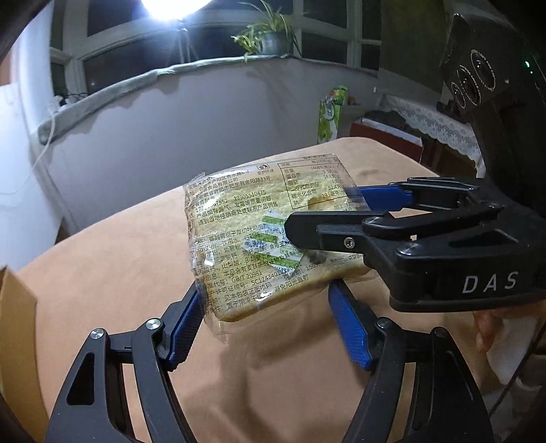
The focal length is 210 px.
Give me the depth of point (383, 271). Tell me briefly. Along the camera's viewing axis, point (383, 271) is 6.1 centimeters out.
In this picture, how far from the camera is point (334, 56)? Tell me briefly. The distance from the camera to point (334, 56) is 76.2 centimeters.
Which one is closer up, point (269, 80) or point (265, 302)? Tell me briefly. In the comparison between point (269, 80) and point (265, 302), the closer to the camera is point (265, 302).
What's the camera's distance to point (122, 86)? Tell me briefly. Seen from the camera, point (122, 86) lies at a depth of 38.2 centimeters.
